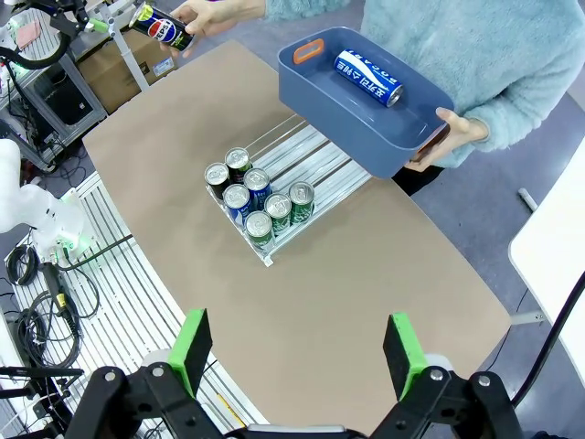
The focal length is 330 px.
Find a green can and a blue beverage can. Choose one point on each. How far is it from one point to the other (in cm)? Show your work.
Green can: at (302, 192), depth ≈ 63.8 cm
Blue beverage can: at (236, 196), depth ≈ 63.4 cm
Difference across the image ≈ 12.8 cm
Depth difference = 63.8 − 63.4 = 0.4 cm
Distance = √(difference across the image² + depth difference²) = √(12.8² + 0.4²) = 12.8 cm
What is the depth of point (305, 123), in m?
0.849
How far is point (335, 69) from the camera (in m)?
0.607
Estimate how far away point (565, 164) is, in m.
1.846
